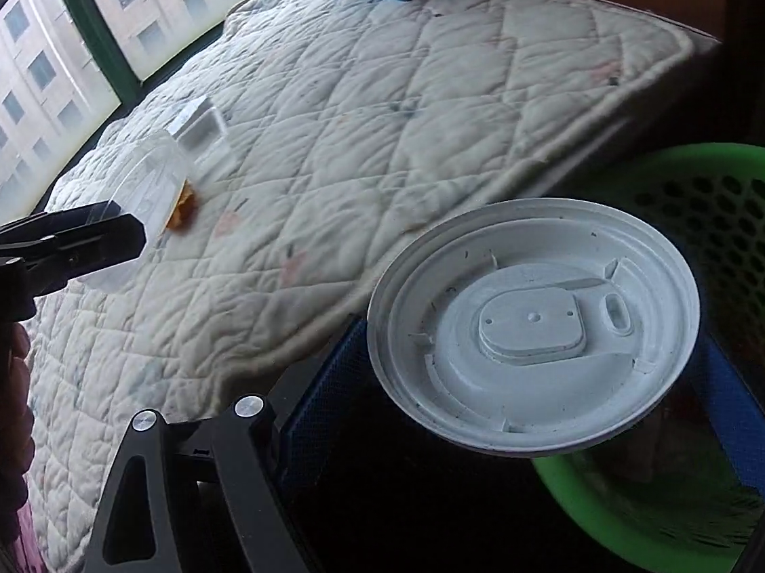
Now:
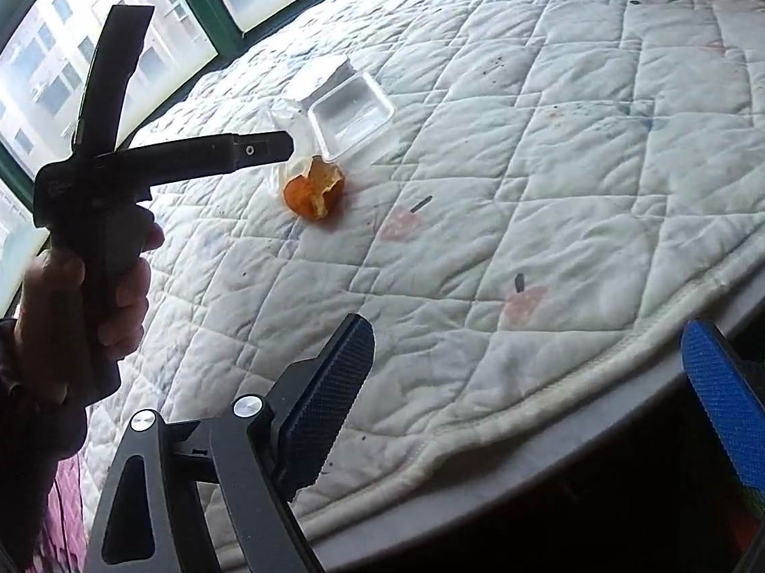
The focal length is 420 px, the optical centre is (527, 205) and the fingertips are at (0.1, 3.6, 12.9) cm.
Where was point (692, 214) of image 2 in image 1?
[425, 182]
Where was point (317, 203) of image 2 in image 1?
[175, 215]
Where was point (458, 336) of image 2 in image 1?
[251, 297]
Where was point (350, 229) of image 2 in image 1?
[196, 232]
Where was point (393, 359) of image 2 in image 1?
[210, 319]
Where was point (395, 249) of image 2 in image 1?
[221, 242]
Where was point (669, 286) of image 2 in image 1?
[387, 240]
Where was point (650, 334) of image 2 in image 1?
[371, 280]
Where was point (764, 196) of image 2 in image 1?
[490, 158]
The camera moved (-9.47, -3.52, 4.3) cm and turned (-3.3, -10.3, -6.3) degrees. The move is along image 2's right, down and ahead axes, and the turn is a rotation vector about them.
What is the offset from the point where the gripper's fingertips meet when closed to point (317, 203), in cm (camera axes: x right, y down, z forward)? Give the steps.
Same point in image 1: (175, 215)
Lens distortion: too large to triangulate
Estimated depth ≈ 24.1 cm
Right of the camera ≈ -13.3 cm
Down from the camera ≈ -0.1 cm
From the fingertips = (right, down, depth) - fingertips = (-13.3, -0.1, 24.1) - (0.1, 3.6, 12.9) = (-13.4, -3.7, 11.2) cm
Between the fingers? no
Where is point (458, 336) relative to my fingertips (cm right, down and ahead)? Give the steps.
Same point in image 1: (251, 297)
Lens distortion: too large to triangulate
Estimated depth ≈ 18.4 cm
Right of the camera ≈ -3.2 cm
Down from the camera ≈ 6.0 cm
From the fingertips = (right, down, depth) - fingertips = (-3.2, 6.0, 18.4) - (0.1, 3.6, 12.9) = (-3.3, 2.4, 5.5) cm
Between the fingers? no
